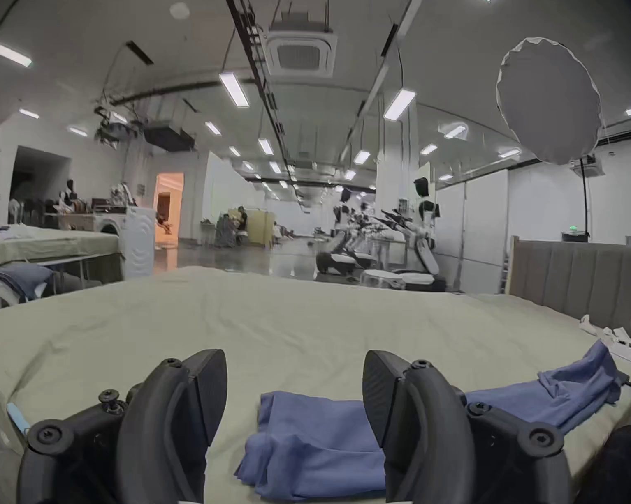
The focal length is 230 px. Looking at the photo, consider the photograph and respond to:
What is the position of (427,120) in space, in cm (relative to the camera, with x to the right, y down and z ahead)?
(396.7, -448.7, 671.6)

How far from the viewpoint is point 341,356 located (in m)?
0.441

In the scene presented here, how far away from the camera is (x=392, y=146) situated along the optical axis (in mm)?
6106

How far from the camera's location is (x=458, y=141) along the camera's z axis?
292.70 inches

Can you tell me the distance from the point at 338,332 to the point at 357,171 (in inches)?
355.61

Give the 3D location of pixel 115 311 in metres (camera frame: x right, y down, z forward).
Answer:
(-0.511, 0.158, 0.439)

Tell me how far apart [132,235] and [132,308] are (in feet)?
6.907

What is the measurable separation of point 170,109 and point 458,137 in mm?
10522

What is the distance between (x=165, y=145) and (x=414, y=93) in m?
6.903

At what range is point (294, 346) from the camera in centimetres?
46.4

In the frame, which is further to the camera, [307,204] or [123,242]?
[307,204]

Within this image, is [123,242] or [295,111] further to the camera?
[295,111]

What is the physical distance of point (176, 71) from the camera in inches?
171.43

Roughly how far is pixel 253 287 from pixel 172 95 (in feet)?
28.347

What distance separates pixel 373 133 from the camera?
23.957 ft

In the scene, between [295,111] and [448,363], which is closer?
[448,363]

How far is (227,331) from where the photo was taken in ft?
1.599

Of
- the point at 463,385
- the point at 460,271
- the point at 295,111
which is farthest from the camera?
the point at 295,111

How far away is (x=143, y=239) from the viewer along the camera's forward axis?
2.200 meters

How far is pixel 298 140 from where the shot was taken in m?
8.722

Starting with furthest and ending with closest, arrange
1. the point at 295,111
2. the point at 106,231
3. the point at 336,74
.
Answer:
the point at 295,111, the point at 336,74, the point at 106,231

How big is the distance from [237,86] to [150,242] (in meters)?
3.355

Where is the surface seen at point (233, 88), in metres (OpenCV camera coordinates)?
(-1.532, -3.221, 3.644)
